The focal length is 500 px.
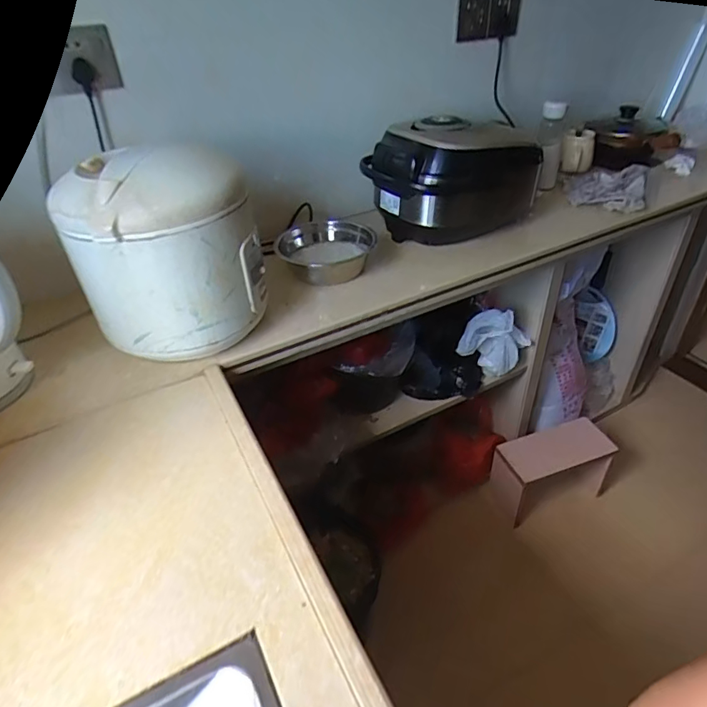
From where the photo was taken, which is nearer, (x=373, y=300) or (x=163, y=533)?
(x=163, y=533)

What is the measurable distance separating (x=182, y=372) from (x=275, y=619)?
0.407m

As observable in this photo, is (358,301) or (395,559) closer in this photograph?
(358,301)

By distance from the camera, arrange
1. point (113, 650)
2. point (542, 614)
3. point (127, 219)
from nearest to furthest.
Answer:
1. point (113, 650)
2. point (127, 219)
3. point (542, 614)

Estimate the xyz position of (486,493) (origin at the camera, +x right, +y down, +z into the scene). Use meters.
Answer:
(0.370, 0.387, 1.379)

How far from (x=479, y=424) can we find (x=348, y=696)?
1114mm

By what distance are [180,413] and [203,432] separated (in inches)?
2.18

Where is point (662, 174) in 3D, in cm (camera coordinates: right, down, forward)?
(74.5, -43.1, 119.9)

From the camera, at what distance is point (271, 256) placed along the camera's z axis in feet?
3.038

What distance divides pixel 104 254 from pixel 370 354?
0.586m

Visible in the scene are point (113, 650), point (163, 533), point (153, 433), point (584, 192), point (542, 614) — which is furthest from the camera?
point (542, 614)

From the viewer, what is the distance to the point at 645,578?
1273mm

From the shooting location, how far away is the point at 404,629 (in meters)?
1.254

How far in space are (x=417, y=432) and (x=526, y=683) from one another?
64.3 centimetres

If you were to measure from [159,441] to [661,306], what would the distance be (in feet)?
5.064

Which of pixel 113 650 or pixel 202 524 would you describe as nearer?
pixel 113 650

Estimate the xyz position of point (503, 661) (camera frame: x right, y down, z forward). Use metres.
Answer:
(0.363, 0.746, 1.206)

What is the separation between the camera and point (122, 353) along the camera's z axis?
30.13 inches

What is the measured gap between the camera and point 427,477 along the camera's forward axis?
138.8 centimetres

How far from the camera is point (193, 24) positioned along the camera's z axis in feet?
3.898

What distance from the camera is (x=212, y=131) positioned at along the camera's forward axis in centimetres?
146.1

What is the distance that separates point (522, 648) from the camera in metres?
1.215

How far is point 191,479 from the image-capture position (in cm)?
60.3
